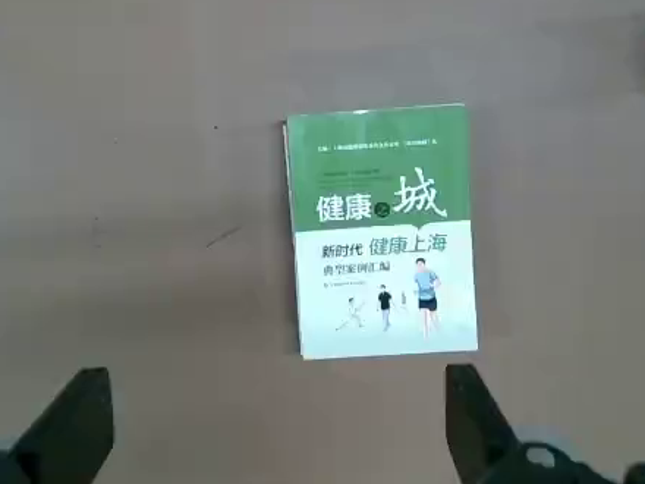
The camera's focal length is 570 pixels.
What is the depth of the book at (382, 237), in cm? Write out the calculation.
Real span ≈ 23.8 cm
Endpoints: (375, 110), (389, 353)
Span in the image = sqrt((389 - 375)^2 + (353 - 110)^2) = 243 px
Depth = focal length * real span / span in the image = 570 * 23.8 / 243 = 55.8 cm
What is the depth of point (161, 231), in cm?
58.8
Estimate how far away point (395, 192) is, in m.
0.551
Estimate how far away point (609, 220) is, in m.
0.599
